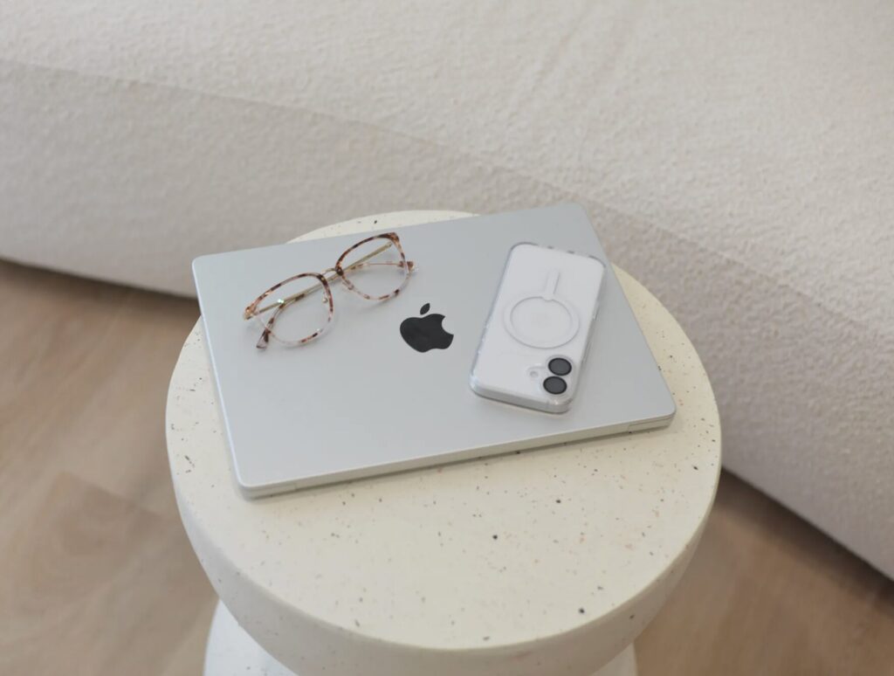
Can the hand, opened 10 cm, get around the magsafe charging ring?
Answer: Yes.
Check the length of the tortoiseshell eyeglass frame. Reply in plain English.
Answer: Based on the photo, the length of the tortoiseshell eyeglass frame is estimated at 12.9 cm.
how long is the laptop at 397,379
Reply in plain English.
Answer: The longest measurement of the laptop at 397,379 is around 31.0 cm.
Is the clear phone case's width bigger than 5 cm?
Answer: Yes.
